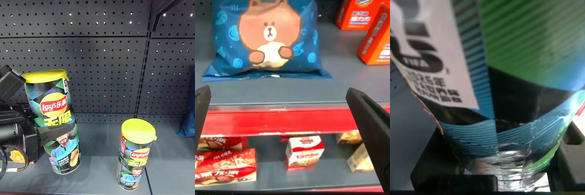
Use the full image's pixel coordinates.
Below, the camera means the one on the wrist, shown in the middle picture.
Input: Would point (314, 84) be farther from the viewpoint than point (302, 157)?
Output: no
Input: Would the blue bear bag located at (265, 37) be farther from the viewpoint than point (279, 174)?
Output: no
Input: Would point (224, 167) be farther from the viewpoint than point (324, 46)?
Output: yes
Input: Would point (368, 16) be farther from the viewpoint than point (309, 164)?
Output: no
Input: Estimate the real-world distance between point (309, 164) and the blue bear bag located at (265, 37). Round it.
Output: 0.47m
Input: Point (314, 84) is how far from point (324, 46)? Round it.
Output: 0.13m
